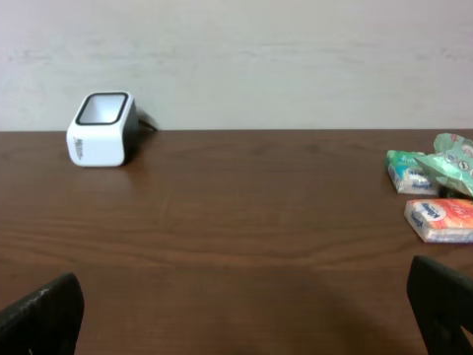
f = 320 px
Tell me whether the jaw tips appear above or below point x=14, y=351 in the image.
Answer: Above.
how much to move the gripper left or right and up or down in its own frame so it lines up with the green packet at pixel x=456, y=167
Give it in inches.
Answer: Right by 9.9 inches and down by 2.8 inches.
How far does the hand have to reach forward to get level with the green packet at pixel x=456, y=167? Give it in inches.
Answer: 10.5 inches.
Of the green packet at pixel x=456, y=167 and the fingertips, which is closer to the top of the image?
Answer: The green packet at pixel x=456, y=167.
